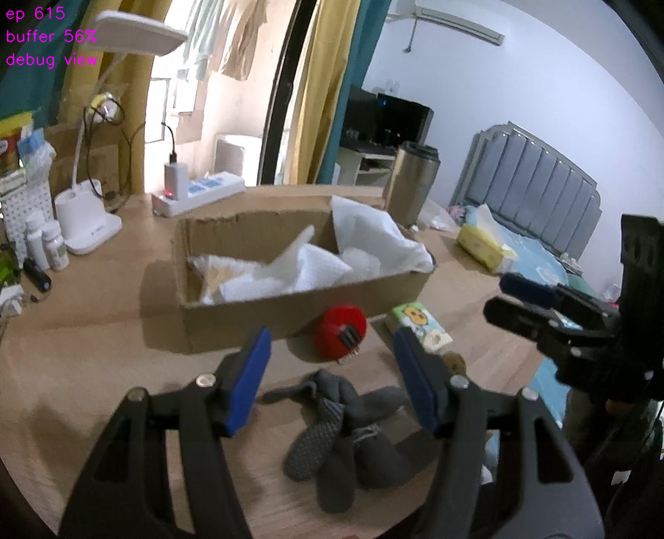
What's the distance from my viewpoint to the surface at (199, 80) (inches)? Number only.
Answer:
40.7
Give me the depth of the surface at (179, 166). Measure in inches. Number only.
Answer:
12.7
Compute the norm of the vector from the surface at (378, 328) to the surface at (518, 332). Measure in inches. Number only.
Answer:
6.2
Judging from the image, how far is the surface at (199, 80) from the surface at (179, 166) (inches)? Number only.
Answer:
50.9
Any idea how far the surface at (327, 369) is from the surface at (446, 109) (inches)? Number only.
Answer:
88.7
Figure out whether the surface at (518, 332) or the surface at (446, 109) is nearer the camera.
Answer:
surface at (518, 332)
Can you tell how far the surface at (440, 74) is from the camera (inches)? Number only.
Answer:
60.1
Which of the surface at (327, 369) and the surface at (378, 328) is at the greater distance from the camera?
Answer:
surface at (378, 328)
